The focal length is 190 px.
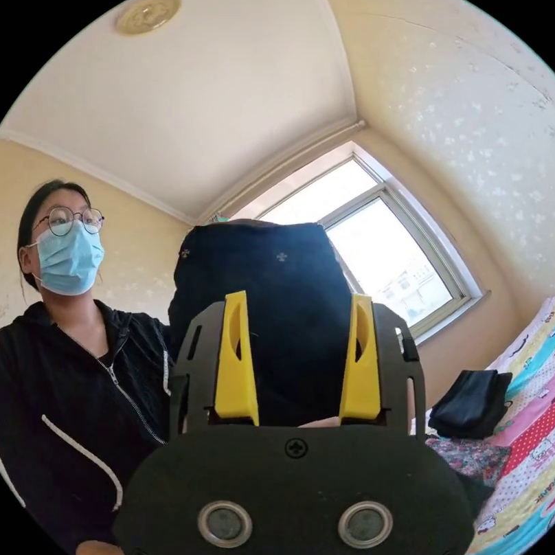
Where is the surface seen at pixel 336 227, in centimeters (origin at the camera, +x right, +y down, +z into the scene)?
(51.2, -45.1, 160.9)

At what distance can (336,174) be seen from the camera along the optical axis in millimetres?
1735

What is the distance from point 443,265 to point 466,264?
8.53 inches

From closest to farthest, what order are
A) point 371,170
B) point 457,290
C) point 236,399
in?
point 236,399 → point 457,290 → point 371,170

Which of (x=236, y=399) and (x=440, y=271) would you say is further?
(x=440, y=271)

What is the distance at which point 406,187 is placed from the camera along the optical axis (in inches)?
47.98

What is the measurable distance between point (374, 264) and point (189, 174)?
175.3 cm

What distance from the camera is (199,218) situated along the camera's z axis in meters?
1.908

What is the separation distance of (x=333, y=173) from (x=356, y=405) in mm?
2093

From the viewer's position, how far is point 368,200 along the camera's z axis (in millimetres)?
1519

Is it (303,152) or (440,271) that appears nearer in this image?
(440,271)

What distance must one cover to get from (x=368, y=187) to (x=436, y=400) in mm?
1831

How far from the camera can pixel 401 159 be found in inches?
49.93

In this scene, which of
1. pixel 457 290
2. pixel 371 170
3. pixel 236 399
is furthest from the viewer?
pixel 371 170

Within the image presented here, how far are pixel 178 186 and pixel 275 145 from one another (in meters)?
0.960

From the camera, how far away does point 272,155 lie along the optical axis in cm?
169.0

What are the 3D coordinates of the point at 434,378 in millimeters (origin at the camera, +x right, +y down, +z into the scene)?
(1029, 639, 873)

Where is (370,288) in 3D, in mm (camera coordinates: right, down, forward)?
(713, 71, 1362)

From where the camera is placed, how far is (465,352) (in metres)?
0.811

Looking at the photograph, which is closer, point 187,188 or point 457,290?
point 457,290

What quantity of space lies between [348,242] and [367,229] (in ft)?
0.660

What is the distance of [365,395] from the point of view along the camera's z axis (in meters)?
0.055

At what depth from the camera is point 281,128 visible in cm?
146.8
